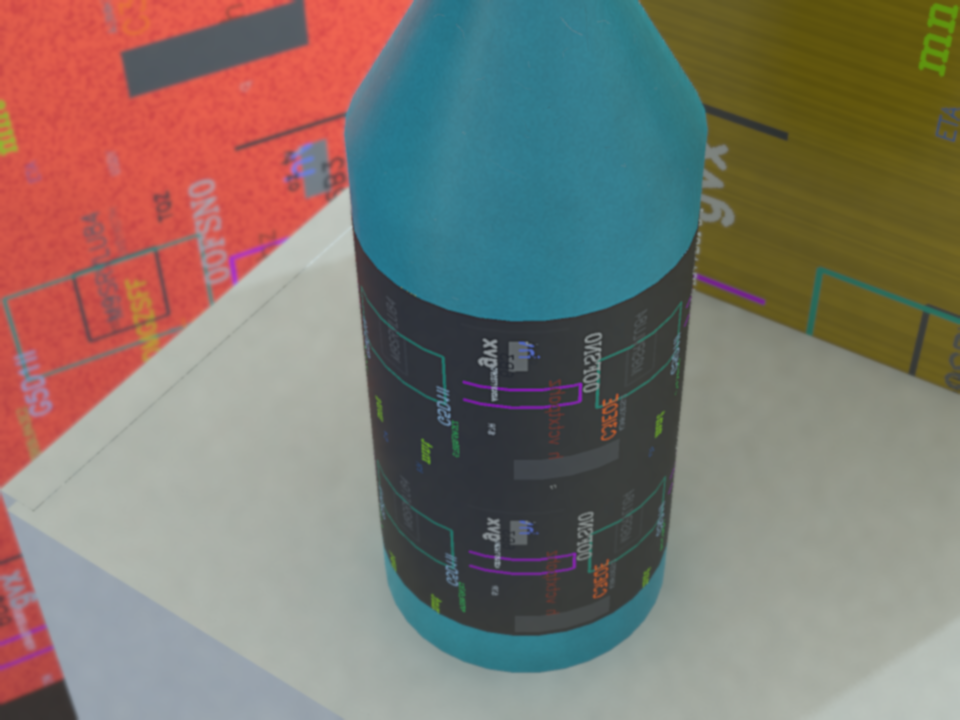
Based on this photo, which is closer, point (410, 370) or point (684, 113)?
point (684, 113)

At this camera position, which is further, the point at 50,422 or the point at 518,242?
the point at 50,422

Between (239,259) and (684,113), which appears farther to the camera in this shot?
(239,259)

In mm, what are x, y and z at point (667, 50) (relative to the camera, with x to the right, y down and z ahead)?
(35, -57, 314)

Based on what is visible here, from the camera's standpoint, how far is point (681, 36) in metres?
0.43

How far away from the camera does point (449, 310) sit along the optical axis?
0.32 meters

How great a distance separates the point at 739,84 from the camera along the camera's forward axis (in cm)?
42.7

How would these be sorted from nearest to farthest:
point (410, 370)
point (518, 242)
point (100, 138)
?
point (518, 242)
point (410, 370)
point (100, 138)

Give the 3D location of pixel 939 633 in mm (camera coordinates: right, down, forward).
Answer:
(108, 64, 401)

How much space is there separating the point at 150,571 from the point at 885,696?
0.18 metres

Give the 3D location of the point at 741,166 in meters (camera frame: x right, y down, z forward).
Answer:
(0.068, -0.050, 0.444)

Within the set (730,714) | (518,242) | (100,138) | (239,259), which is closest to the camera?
(518,242)

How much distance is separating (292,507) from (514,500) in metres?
0.10

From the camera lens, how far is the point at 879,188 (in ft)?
1.39

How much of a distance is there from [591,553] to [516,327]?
0.07 m

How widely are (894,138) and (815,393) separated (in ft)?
0.25

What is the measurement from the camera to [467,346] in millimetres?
320

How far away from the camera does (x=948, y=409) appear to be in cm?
45.0

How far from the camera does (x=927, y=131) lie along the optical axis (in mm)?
405

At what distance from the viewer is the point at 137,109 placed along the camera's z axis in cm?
95.9

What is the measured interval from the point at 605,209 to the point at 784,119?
0.14m

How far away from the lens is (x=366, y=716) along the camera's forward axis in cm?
38.8

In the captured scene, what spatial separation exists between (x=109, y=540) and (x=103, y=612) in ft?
0.08
